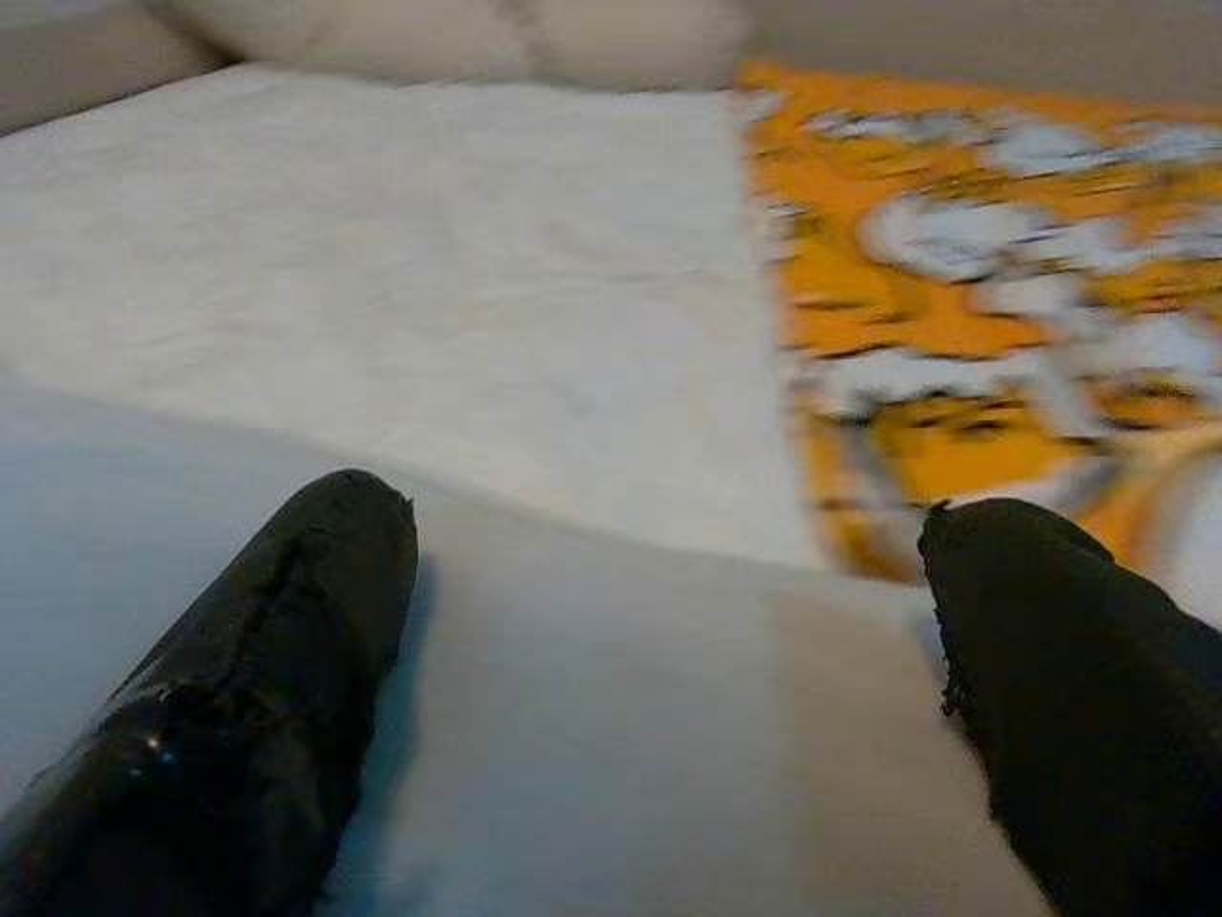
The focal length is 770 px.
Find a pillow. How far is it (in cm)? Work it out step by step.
Position in the image: (587, 42)
Opposite edges: (220, 44), (739, 44)
Apparent span = 739 − 220 = 519 px
True span ≈ 67.0 cm
Depth = focal length × true span / apparent span = 770 × 67.0 / 519 = 99.4 cm
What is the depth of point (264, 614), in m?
0.065
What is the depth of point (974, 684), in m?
0.084
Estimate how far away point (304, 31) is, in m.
0.957
